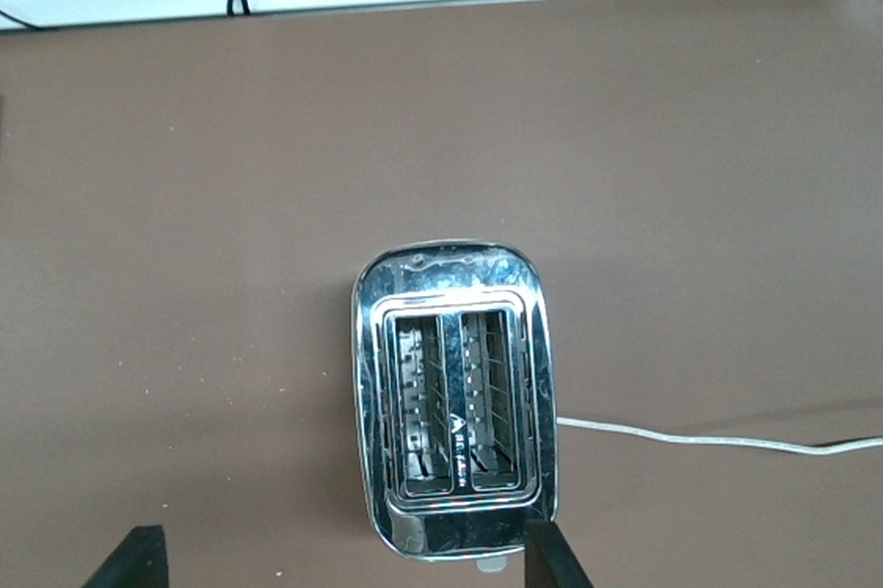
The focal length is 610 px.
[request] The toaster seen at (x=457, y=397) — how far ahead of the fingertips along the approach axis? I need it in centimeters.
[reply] about 30 centimeters
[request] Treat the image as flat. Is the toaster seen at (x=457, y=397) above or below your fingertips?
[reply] above
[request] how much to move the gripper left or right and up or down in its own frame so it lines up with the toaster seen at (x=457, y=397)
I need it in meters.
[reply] 0.07 meters right, 0.04 meters down
